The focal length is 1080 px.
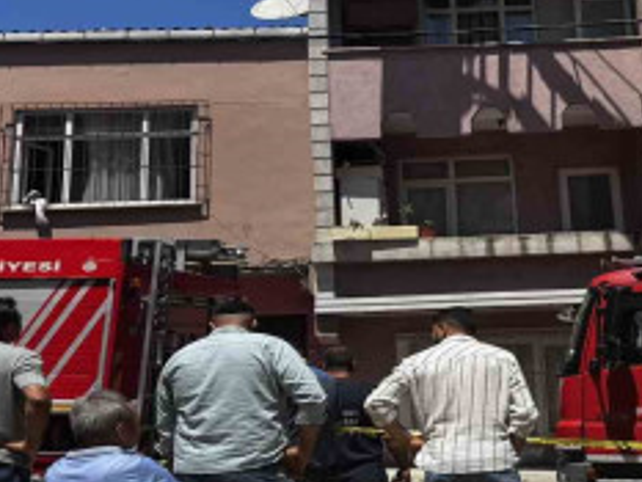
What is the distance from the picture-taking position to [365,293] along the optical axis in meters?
16.0

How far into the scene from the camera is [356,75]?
1656cm

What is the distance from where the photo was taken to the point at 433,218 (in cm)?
1714

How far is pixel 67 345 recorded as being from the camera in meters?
10.5

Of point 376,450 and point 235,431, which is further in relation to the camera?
point 376,450

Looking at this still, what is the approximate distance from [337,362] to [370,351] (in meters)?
8.44

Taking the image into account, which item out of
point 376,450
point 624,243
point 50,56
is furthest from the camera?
point 50,56

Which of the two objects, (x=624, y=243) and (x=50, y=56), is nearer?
(x=624, y=243)

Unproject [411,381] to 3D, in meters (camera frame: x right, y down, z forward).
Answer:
(0.50, 0.75, 5.90)

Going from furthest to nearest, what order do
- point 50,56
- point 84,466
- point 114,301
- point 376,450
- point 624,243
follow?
point 50,56, point 624,243, point 114,301, point 376,450, point 84,466

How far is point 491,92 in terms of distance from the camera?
1625cm

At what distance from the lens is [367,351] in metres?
16.3

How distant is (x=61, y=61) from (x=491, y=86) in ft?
23.0

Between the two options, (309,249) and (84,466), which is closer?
(84,466)

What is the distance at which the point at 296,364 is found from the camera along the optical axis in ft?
17.7

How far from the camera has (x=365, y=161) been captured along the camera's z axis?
16752 mm

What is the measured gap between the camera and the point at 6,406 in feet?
20.2

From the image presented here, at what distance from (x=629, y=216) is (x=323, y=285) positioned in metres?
4.90

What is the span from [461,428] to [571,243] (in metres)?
10.4

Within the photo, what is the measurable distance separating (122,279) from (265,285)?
6.90m

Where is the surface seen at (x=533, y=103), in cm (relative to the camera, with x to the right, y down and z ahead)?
(323, -209, 1611)

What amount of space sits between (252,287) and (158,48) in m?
4.23

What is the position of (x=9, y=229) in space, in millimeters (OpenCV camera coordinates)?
(-4700, -218, 17725)
